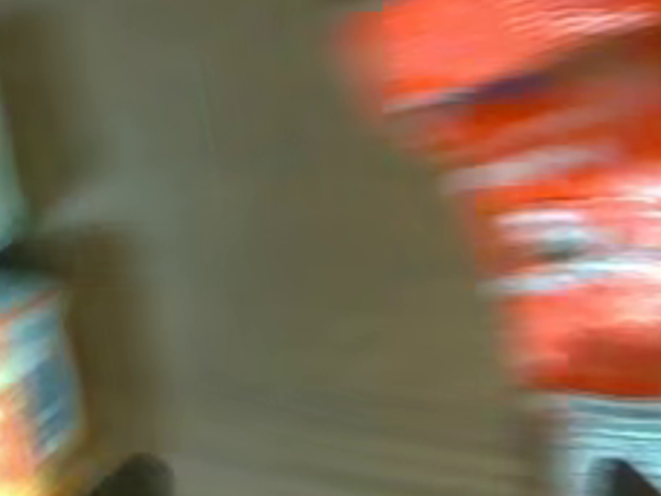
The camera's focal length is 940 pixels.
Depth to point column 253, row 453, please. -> 286 millimetres
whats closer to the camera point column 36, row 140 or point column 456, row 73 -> point column 456, row 73
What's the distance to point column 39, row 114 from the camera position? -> 269 millimetres
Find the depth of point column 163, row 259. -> 272 millimetres
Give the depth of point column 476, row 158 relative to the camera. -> 199 millimetres
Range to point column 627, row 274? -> 194 millimetres
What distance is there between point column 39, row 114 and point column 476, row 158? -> 135 millimetres
